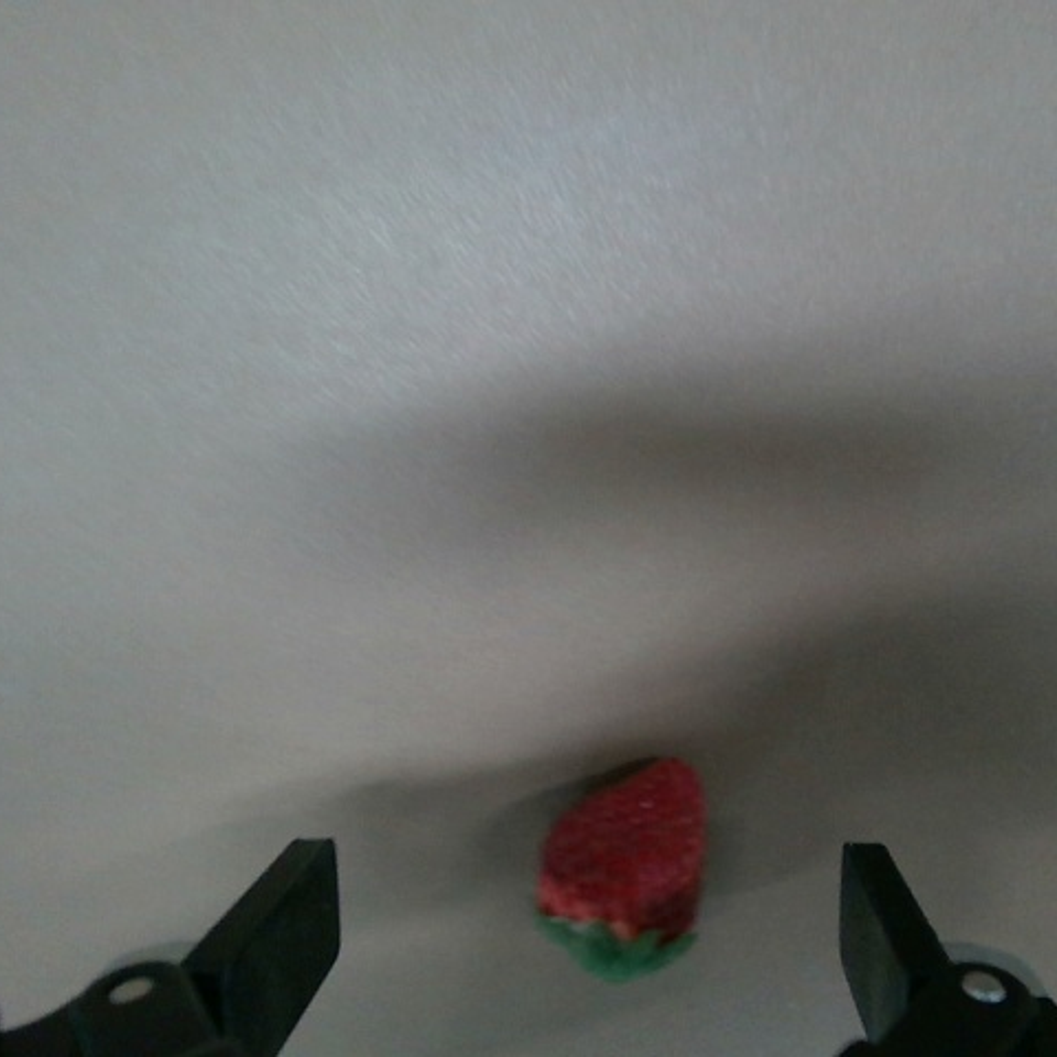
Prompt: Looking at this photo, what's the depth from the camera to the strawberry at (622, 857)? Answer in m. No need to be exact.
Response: 0.15 meters.

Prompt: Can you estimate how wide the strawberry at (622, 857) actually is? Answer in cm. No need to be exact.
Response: 3 centimeters.

